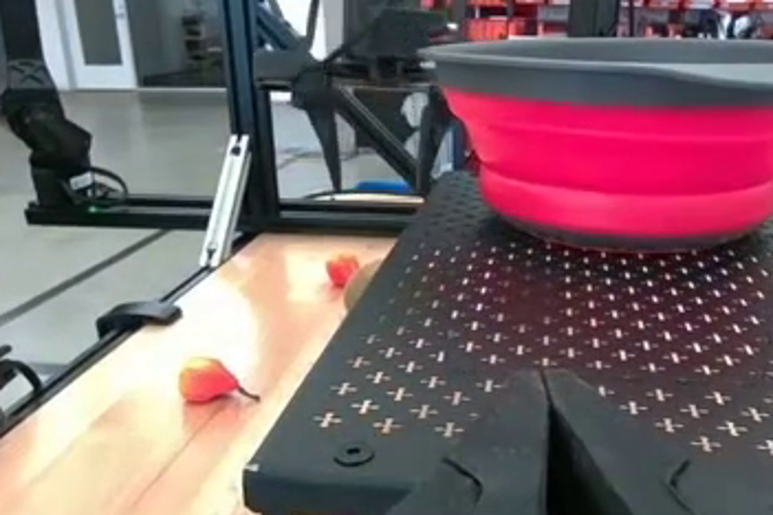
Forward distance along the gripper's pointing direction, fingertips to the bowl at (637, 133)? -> 185 mm.
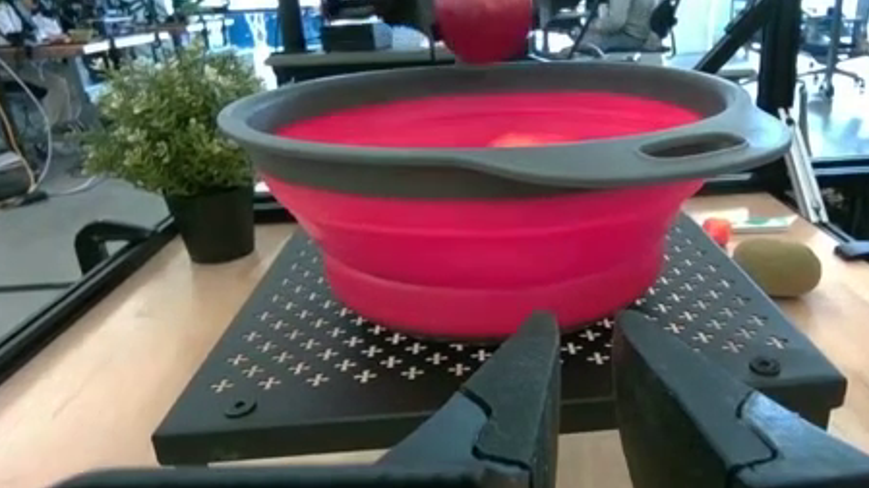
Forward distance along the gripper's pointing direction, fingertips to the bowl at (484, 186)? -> 65 mm.
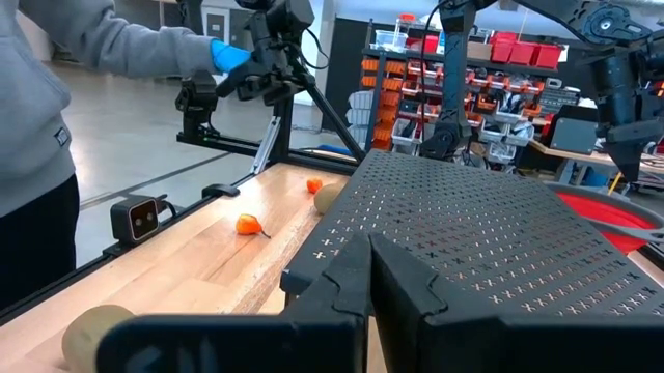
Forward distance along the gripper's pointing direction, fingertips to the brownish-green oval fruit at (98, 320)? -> 139 mm.
